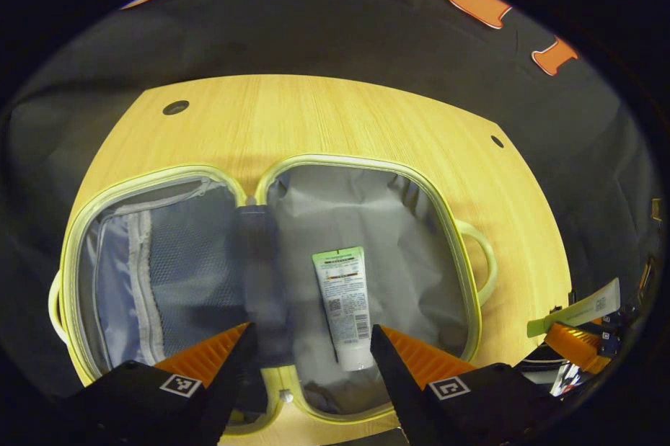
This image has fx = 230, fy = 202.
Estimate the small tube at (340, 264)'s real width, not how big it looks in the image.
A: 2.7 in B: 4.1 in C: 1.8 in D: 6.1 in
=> C: 1.8 in
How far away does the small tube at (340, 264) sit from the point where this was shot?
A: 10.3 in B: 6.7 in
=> A: 10.3 in
